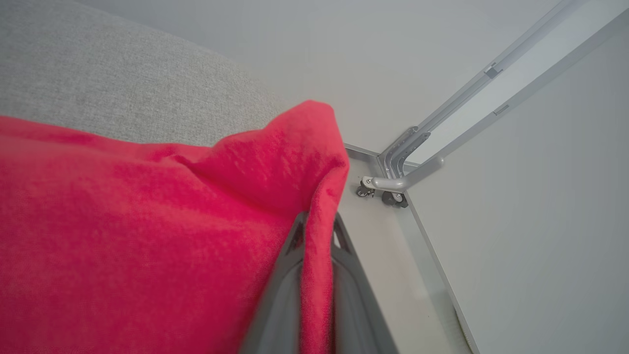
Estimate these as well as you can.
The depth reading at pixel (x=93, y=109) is 14.6 cm.
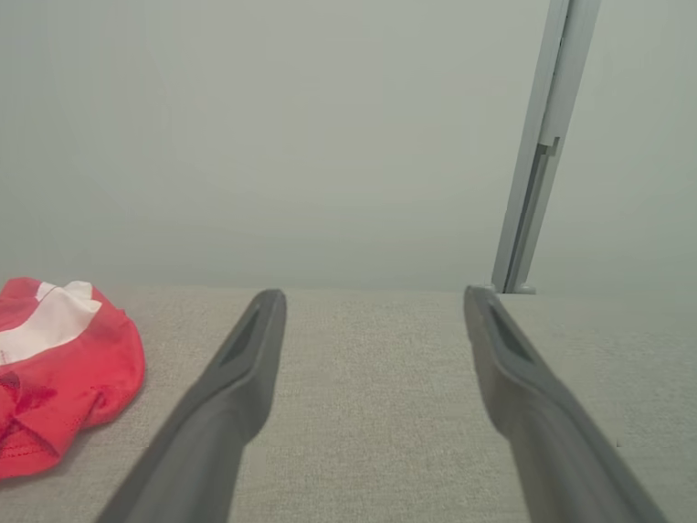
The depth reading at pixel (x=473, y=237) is 75.4 cm.
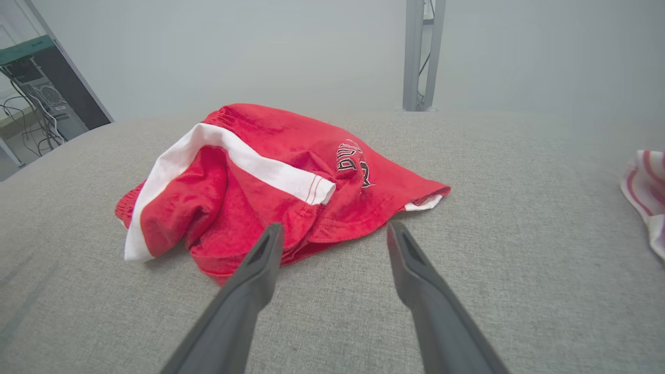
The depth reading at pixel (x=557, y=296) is 14.4 cm.
